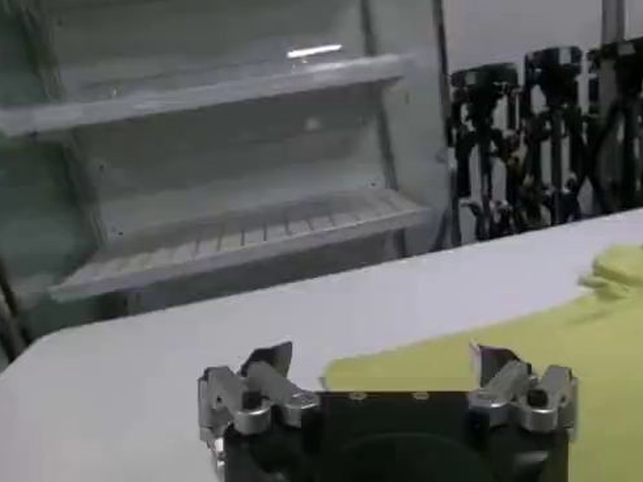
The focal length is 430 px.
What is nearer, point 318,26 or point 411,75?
point 411,75

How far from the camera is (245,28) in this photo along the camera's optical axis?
50.78 inches

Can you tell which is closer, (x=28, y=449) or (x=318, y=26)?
(x=28, y=449)

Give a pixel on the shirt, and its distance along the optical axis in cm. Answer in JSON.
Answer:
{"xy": [629, 354], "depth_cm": 31.9}

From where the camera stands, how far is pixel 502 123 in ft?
3.771

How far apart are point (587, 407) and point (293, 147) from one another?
118.8 centimetres

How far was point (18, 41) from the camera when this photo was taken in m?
1.155

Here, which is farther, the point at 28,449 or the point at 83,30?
the point at 83,30

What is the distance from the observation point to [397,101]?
1.193 meters

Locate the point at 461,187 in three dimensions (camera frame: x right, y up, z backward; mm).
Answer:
(439, 165, -1324)

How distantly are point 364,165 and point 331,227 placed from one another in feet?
1.404

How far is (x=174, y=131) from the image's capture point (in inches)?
50.86

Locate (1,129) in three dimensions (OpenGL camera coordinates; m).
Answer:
(-0.639, 0.224, -0.917)

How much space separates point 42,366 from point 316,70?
0.768 metres

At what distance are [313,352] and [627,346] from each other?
0.272 metres

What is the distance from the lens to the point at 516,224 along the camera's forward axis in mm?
1156

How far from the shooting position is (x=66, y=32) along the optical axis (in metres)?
1.212

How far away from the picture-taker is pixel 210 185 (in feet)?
4.416
